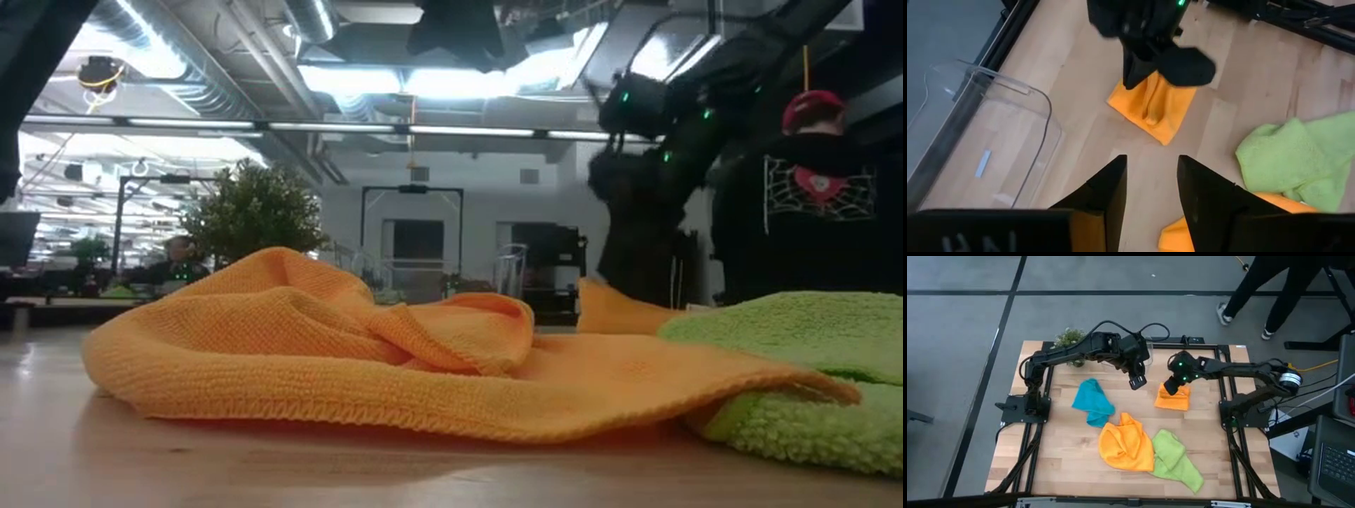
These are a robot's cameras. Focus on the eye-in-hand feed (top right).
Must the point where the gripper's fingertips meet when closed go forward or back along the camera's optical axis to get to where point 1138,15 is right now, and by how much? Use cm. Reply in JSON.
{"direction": "forward", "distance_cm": 11.5}

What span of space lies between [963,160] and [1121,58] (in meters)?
0.32

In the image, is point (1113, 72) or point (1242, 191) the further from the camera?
point (1113, 72)

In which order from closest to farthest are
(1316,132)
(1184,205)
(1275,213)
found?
(1275,213) < (1184,205) < (1316,132)

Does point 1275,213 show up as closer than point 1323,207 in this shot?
Yes

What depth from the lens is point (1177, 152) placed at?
39.4cm

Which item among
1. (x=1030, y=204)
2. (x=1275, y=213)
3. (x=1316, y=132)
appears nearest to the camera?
(x=1275, y=213)

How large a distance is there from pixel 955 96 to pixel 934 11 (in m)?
1.37

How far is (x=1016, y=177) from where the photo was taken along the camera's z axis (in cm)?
36.2

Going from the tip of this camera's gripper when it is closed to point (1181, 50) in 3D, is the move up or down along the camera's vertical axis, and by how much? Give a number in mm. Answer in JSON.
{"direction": "up", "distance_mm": 100}

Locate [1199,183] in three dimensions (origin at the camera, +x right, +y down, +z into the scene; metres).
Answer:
(0.023, 0.019, 0.079)

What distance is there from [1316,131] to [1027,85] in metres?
0.53

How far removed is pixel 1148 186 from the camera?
0.38 meters

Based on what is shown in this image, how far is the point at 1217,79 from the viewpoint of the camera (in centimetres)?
43.2

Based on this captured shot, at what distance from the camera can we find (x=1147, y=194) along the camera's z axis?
1.226 ft

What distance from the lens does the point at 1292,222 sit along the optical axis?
40mm

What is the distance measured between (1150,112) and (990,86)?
0.28m

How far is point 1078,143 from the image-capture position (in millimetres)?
383

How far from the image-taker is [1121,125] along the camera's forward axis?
397 mm

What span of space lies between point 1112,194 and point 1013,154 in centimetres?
35.8

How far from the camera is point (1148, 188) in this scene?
0.38 meters

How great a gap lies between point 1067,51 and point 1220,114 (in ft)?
1.01

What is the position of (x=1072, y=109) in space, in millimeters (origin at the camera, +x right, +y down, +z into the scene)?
(-105, -33, 396)

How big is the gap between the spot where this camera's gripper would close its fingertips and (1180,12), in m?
0.20

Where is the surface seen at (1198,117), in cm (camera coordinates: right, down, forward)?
(11.9, -1.9, 41.2)

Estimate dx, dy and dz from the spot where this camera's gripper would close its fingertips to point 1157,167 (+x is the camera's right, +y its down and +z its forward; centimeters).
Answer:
(3.2, 4.8, 27.6)

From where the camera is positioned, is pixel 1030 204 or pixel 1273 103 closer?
pixel 1030 204
